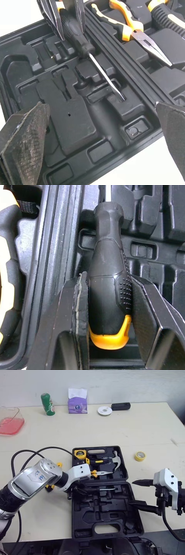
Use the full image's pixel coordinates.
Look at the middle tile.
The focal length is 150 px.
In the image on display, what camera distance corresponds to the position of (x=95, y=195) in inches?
4.46

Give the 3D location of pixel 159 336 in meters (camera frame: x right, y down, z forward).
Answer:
(0.026, 0.023, 0.058)

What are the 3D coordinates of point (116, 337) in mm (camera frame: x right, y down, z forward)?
(13, 31, 77)

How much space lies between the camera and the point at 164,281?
0.428 feet

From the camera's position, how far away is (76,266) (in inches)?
4.04

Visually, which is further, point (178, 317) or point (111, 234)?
point (111, 234)

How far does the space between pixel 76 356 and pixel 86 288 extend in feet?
0.103

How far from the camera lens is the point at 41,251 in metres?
0.097

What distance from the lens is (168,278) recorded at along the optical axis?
127mm

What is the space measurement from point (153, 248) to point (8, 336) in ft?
0.433

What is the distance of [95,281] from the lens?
83 millimetres

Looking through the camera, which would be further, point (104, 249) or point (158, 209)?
point (158, 209)

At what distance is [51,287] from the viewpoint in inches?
3.71

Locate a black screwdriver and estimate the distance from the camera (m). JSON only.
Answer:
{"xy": [107, 261], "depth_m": 0.086}

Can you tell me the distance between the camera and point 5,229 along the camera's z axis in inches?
3.94

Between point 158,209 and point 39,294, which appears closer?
point 39,294

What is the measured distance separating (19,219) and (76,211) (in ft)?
0.134

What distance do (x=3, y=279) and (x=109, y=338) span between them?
73 mm
